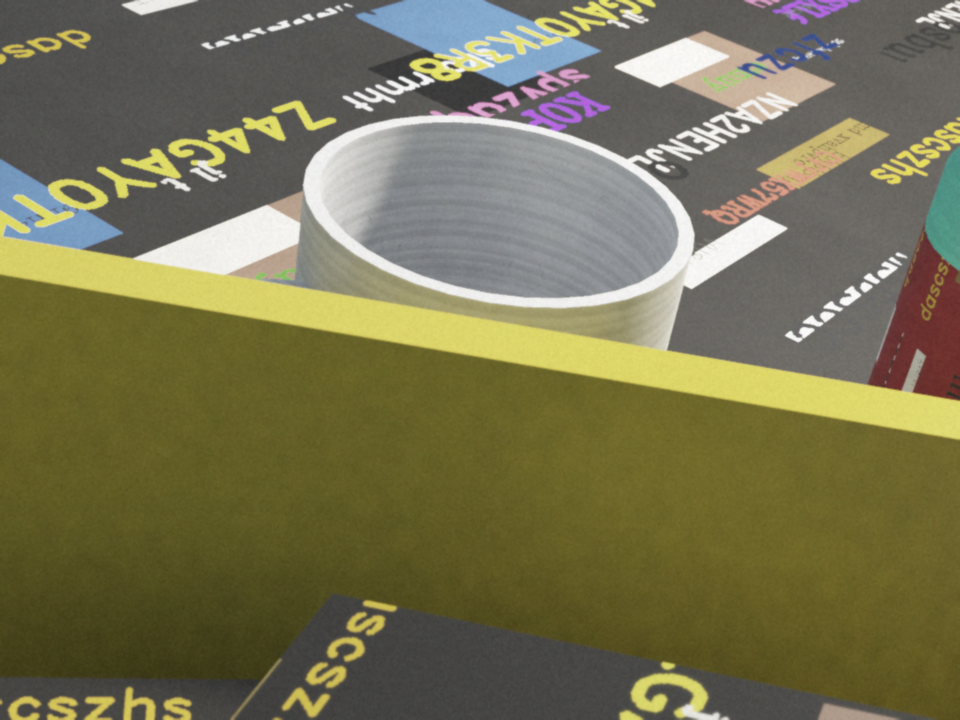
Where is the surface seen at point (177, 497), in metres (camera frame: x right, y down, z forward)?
(-0.049, 0.022, 0.244)

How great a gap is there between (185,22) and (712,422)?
1.472 ft

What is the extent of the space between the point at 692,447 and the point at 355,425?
5.2 centimetres

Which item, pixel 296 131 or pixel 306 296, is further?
pixel 296 131

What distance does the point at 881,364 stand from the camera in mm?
365

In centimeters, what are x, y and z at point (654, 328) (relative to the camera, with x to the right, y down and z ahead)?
(3.4, -0.6, 29.2)

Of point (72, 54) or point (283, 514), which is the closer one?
point (283, 514)

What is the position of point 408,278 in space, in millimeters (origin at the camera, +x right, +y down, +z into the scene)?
(-13, -15, 273)

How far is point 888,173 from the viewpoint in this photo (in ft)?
1.972

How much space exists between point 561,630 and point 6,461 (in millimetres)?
95

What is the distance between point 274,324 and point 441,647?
0.183 feet

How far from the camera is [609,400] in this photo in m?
0.227

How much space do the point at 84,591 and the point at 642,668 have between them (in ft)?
0.358

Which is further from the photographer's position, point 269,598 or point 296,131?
point 296,131

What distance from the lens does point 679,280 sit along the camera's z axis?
0.963 ft

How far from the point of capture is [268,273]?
18.40 inches

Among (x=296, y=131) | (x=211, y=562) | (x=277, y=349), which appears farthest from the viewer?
(x=296, y=131)

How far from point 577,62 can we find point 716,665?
0.434 metres

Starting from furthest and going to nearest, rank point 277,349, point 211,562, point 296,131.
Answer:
point 296,131
point 211,562
point 277,349

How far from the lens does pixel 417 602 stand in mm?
252

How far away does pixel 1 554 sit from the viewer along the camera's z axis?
0.254m

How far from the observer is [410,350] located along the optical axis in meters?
0.225

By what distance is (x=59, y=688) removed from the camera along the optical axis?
215mm
